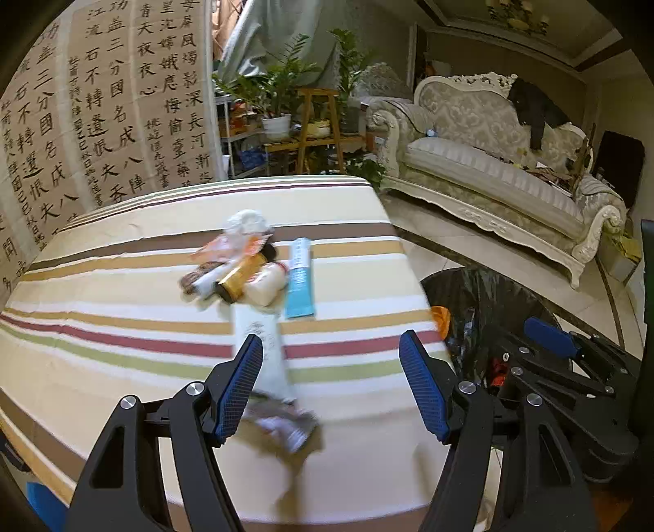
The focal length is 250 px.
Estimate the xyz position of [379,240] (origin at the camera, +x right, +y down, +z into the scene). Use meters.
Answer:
(0.054, -0.037, 0.271)

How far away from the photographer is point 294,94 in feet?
3.550

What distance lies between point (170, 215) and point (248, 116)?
1207 millimetres

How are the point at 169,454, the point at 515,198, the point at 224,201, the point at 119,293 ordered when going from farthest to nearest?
1. the point at 515,198
2. the point at 224,201
3. the point at 119,293
4. the point at 169,454

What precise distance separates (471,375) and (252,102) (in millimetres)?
1367

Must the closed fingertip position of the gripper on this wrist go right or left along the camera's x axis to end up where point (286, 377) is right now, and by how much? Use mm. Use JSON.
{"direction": "left", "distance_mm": 26}

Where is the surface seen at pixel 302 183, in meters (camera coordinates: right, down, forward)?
(-0.045, -0.151, 0.393)

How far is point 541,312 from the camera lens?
283 millimetres

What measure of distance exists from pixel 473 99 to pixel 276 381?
2.210m

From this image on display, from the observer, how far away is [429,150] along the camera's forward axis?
1.290m

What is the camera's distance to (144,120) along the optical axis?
1.970 feet

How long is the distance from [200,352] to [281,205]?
0.228 meters

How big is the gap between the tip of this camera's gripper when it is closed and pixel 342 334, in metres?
0.054

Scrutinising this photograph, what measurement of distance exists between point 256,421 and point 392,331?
116 millimetres

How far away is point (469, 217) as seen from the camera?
1367 millimetres

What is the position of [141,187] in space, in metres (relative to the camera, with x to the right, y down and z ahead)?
(-0.737, -0.340, 0.732)

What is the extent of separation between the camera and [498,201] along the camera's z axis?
1191 millimetres

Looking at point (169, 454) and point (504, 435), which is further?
point (169, 454)

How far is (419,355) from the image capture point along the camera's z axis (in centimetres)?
9.4

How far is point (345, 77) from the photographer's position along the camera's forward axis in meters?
1.006

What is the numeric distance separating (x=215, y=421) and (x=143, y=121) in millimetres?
1045

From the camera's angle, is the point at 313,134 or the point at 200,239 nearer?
the point at 200,239

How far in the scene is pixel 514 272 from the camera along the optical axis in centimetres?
115.7

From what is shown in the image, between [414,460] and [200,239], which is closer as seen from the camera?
[414,460]

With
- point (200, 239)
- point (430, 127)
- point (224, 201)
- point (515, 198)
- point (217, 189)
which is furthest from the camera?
point (430, 127)

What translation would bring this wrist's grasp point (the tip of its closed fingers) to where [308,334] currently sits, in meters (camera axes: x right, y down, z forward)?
(-0.016, 0.010, 0.052)

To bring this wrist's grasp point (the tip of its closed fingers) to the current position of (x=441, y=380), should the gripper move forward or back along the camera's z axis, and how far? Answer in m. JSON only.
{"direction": "back", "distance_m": 0.052}
